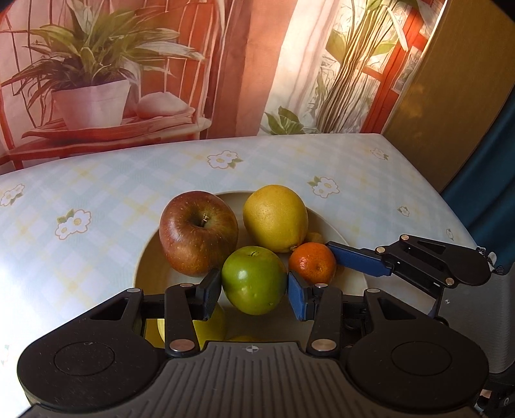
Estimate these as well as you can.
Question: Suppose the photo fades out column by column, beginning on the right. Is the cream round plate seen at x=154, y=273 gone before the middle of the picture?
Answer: no

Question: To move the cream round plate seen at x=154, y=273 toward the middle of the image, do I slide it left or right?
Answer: right

